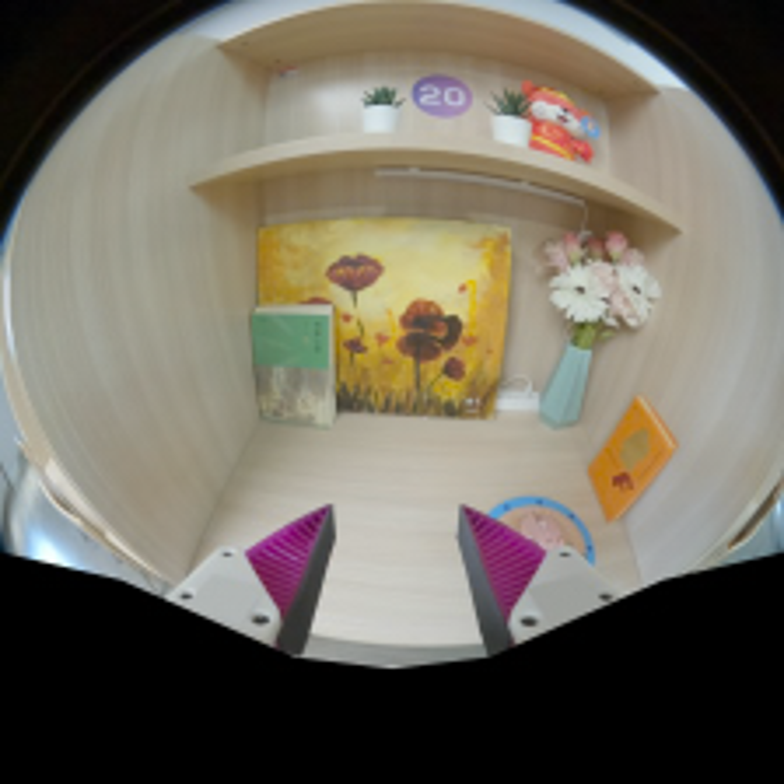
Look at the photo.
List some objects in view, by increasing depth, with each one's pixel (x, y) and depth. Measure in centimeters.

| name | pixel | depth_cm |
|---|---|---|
| pink and white flower | [617, 243] | 36.2 |
| pink and white flower | [631, 257] | 36.8 |
| orange book | [635, 453] | 37.7 |
| pink and white flower | [621, 309] | 39.0 |
| pink and white flower | [603, 271] | 39.1 |
| pink and white flower | [572, 246] | 41.8 |
| pink and white flower | [596, 250] | 42.5 |
| pink and white flower | [554, 253] | 45.8 |
| yellow flower painting | [421, 306] | 55.4 |
| light blue vase | [561, 400] | 56.0 |
| green book | [292, 344] | 56.4 |
| white power strip | [509, 397] | 66.7 |

